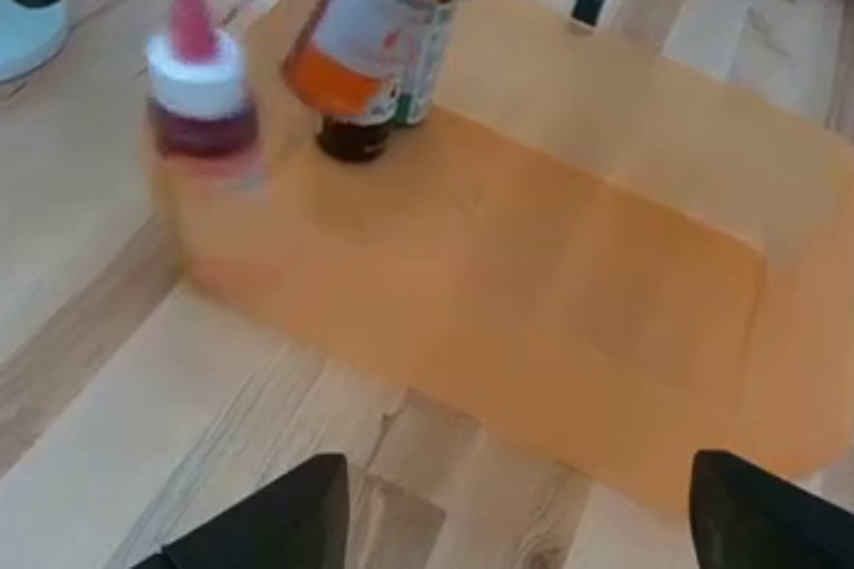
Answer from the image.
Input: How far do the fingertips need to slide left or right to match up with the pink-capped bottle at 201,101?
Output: The side-to-side move that centers the gripper on the pink-capped bottle at 201,101 is 8.8 cm to the left.
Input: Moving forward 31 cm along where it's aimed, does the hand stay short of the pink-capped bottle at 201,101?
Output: no
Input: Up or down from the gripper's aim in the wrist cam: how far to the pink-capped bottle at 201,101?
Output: In the tool frame, the up-or-down offset from the tool line to the pink-capped bottle at 201,101 is 4.4 cm up.
